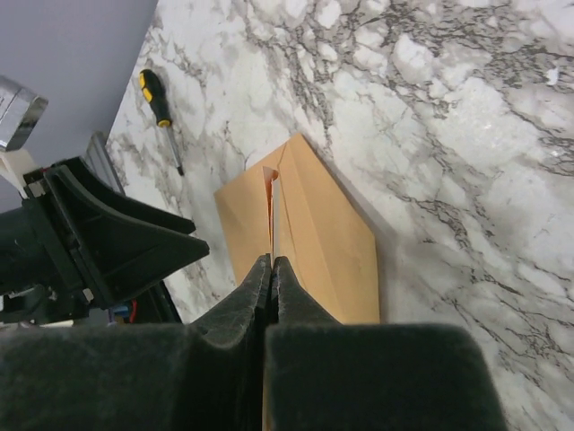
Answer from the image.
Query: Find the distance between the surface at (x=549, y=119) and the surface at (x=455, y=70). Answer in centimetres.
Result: 6.3 cm
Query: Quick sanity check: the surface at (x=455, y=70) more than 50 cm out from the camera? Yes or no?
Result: no
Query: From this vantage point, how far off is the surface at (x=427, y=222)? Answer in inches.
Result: 9.1 in
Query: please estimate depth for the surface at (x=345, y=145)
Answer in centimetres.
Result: 27.5 cm
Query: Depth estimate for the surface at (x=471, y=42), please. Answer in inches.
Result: 8.5 in
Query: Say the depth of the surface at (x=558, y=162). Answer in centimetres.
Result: 18.6 cm
